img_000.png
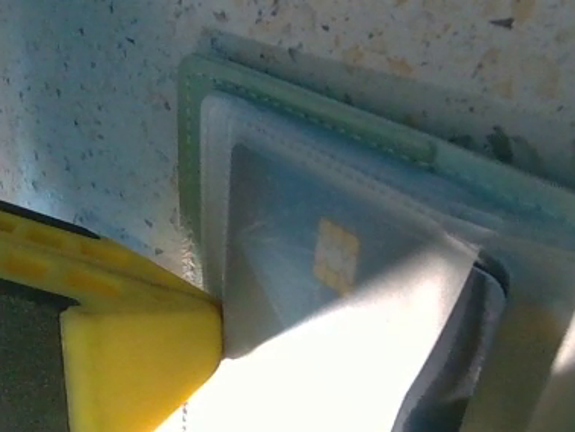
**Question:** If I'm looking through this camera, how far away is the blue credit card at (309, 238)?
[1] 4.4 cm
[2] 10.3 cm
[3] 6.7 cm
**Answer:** 2

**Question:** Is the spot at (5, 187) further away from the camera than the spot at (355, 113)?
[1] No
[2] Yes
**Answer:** 2

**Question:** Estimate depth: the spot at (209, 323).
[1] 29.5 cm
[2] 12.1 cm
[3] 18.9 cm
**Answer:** 2

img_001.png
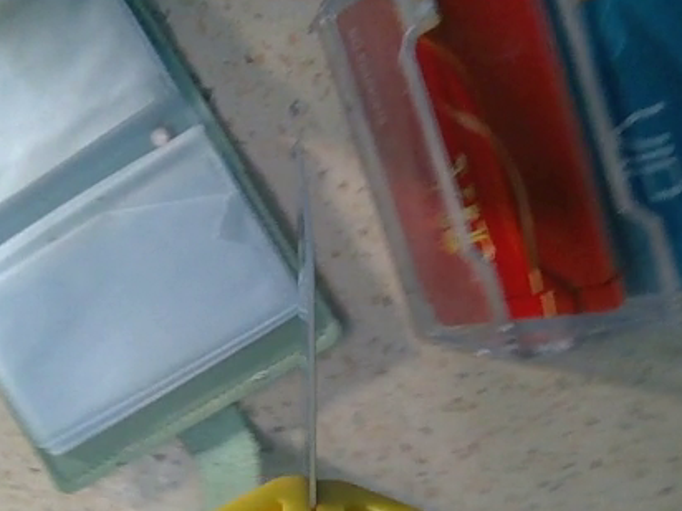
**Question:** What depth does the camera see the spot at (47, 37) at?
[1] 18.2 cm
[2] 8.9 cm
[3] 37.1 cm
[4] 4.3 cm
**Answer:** 1

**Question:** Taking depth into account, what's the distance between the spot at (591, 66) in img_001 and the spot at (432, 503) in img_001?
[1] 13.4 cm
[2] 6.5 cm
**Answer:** 1

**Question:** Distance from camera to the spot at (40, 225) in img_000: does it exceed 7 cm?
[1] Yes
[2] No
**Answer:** 1

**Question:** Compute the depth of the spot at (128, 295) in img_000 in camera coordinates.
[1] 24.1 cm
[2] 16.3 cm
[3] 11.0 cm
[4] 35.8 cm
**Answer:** 3

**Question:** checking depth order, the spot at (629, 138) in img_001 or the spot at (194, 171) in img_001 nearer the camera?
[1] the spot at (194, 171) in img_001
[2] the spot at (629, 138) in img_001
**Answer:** 2

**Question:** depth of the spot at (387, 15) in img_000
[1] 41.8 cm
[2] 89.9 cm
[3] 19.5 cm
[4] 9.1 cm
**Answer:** 4

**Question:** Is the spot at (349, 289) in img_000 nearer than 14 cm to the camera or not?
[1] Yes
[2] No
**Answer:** 1

